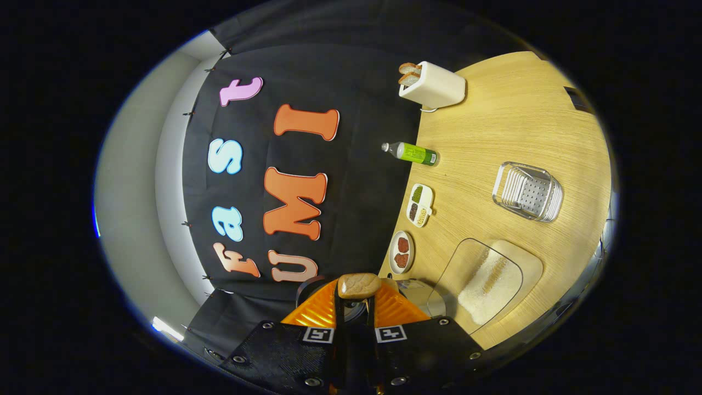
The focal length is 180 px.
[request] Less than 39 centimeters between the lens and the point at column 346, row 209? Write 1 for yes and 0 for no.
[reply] 0
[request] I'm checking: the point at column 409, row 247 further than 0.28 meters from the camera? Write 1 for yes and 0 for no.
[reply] 1
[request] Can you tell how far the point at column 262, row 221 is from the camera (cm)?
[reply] 84.6 centimeters
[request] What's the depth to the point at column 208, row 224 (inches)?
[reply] 32.2 inches
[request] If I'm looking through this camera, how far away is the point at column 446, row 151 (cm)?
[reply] 50.0 centimeters
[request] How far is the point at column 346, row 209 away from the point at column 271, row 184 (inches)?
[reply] 15.4 inches
